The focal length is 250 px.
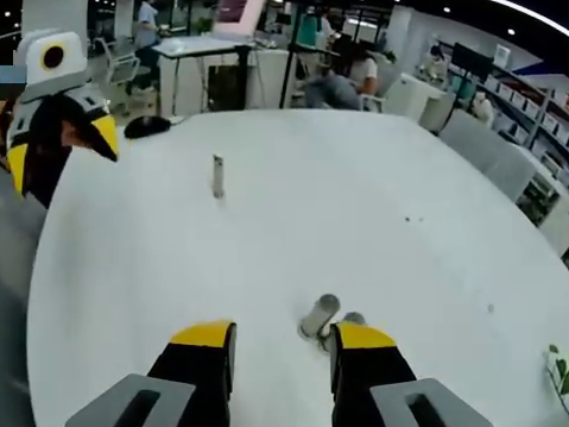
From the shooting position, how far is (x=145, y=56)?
2.168m

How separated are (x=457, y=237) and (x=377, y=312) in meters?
0.267

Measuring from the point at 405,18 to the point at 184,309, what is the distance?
6.391m

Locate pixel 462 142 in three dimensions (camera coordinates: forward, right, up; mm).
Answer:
(800, 717, 284)

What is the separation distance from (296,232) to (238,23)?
71.0 centimetres

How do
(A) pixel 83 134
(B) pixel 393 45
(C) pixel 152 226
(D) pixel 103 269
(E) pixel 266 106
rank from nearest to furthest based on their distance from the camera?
(A) pixel 83 134 < (D) pixel 103 269 < (C) pixel 152 226 < (E) pixel 266 106 < (B) pixel 393 45

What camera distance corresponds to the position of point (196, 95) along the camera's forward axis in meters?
1.796

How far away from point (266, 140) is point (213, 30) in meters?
0.631

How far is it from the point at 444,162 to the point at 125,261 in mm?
834

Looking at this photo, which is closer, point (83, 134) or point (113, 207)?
point (83, 134)

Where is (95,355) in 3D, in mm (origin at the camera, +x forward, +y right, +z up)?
(165, -183, -139)

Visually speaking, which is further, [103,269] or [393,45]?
[393,45]

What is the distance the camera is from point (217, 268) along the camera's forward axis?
276mm

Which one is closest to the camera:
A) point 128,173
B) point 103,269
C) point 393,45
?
point 103,269

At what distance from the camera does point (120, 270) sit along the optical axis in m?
0.244

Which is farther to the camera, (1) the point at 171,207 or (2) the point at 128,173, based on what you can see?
(2) the point at 128,173

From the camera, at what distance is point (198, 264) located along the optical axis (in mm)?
275

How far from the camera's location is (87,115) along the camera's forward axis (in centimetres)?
15.4

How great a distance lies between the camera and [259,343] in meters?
0.220

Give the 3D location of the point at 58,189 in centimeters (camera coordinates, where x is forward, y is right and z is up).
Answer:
(31.3, -39.9, 4.3)

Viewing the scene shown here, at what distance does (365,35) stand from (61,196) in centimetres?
675.9

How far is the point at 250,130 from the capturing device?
1.820 ft

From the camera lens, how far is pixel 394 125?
0.809 m
